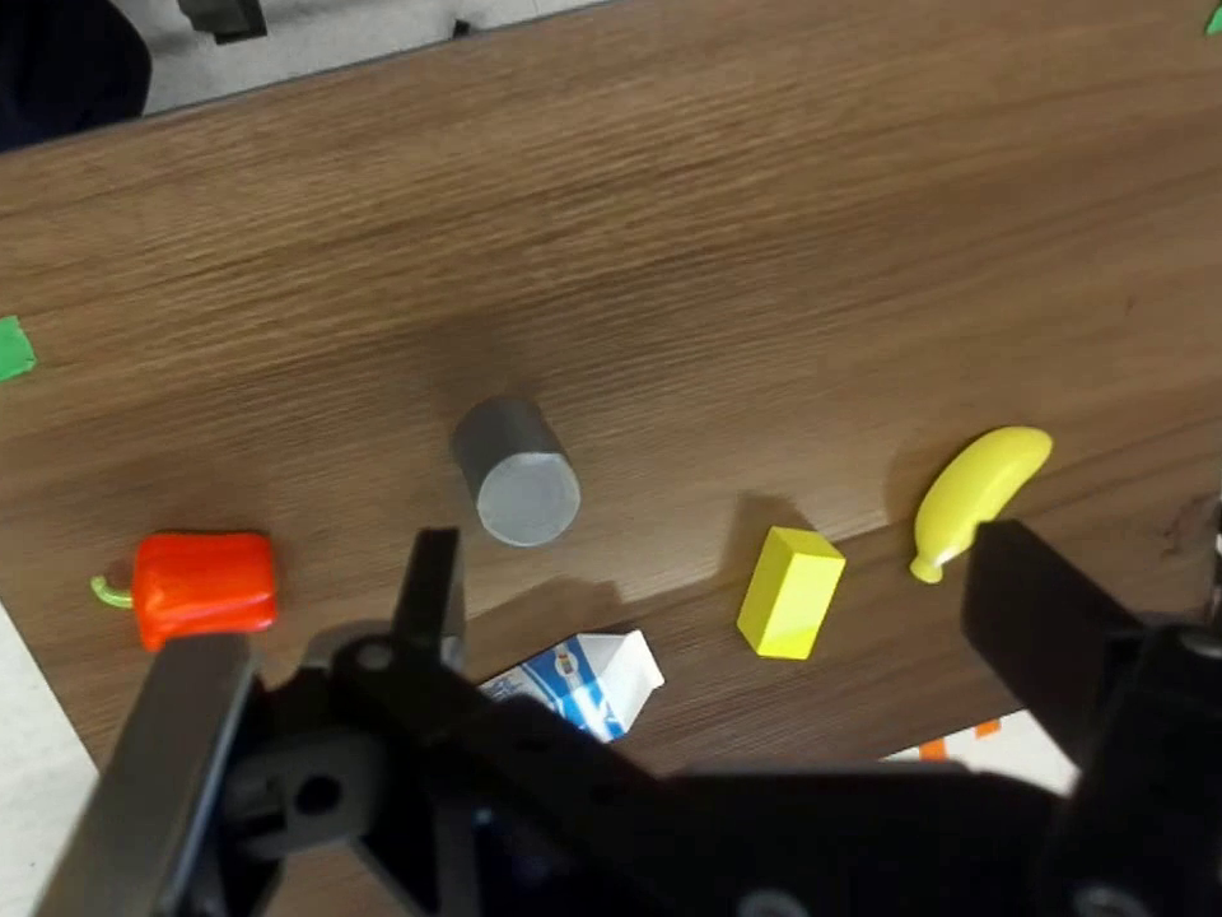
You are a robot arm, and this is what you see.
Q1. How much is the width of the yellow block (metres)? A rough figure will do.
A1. 0.04

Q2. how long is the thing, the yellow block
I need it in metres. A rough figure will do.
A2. 0.07

